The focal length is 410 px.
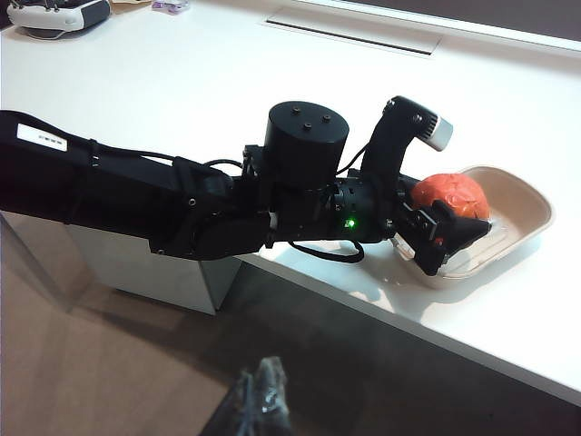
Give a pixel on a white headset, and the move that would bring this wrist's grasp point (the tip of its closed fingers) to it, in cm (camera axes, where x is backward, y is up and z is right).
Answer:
(54, 16), offset (-73.9, 44.1, -47.8)

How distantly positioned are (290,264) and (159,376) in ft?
2.697

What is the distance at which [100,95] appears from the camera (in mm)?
720

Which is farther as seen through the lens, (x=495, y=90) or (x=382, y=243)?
(x=495, y=90)

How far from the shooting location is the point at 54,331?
3.954ft

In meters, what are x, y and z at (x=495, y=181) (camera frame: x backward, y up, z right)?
(-0.498, 0.042, 0.239)

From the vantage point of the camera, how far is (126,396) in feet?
3.524

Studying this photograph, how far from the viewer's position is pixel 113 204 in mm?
278

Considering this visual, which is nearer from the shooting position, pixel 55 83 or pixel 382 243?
pixel 382 243

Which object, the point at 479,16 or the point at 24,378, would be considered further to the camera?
the point at 24,378

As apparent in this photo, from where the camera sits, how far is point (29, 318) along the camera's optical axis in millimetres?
1242

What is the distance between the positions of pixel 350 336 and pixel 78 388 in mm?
743

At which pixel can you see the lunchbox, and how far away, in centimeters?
(531, 204), 47.1 centimeters

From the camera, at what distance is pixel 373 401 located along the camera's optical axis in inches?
41.60

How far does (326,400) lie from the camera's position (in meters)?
1.062

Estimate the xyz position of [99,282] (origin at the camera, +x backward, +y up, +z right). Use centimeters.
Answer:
(-124.2, -19.6, -58.8)

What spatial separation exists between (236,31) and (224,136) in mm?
373

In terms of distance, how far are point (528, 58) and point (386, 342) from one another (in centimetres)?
77.9

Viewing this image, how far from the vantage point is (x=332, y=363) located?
1124 mm
